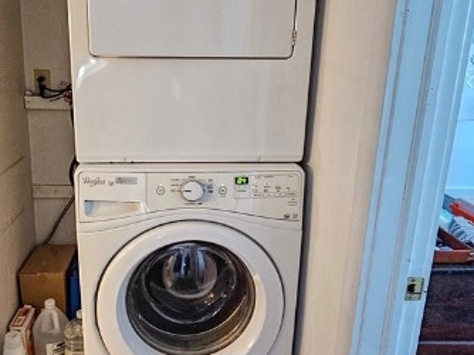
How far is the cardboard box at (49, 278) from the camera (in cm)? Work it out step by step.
Endpoints: (65, 244), (65, 314)
Physical span ≈ 32.0 cm
Span in pixels = 314 - 244 = 70 px
Focal length ≈ 460 px
Depth = focal length × physical span / span in pixels = 460 × 32.0 / 70 = 210.3 cm
